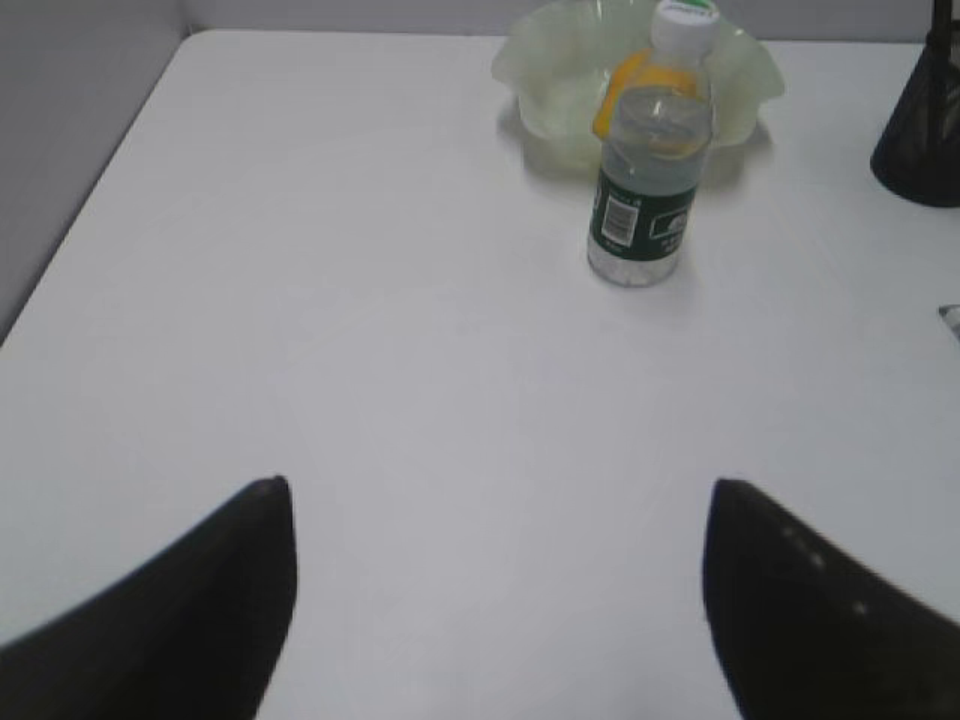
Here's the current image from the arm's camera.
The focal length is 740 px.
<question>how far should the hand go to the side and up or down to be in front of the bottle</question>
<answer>0.092 metres to the right and 0.038 metres up.</answer>
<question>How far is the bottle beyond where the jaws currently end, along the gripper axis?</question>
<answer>Roughly 0.306 metres.</answer>
